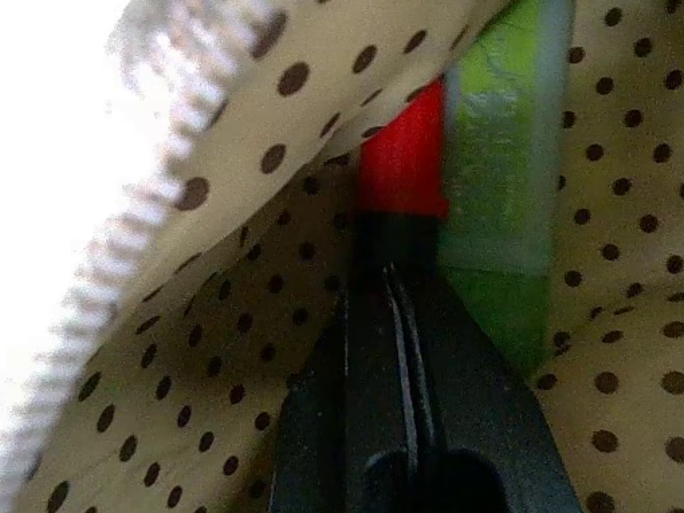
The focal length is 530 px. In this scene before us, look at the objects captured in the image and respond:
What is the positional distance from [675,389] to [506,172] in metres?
0.043

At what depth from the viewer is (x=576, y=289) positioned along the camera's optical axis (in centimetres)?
9.5

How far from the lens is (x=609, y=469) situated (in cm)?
7.3

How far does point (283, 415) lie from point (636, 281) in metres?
0.066

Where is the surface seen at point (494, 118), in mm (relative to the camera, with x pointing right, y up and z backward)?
(27, 24, -92)

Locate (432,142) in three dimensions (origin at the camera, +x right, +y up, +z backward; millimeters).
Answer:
(16, 20, -90)

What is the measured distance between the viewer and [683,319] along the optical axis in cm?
8.2

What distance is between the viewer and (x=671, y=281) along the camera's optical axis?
0.288 feet

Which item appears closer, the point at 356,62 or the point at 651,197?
the point at 356,62

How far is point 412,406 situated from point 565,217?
2.08 inches

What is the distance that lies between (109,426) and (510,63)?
3.37 inches

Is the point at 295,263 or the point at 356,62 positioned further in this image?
the point at 295,263

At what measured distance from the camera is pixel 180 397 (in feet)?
0.287

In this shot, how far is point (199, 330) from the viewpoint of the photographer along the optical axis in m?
0.091

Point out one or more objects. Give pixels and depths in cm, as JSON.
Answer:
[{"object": "bright green marker", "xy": [503, 133], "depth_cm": 9.2}, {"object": "red marker", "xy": [404, 166], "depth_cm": 8.7}]

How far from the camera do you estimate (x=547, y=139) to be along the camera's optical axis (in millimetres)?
91

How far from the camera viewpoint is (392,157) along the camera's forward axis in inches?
3.42
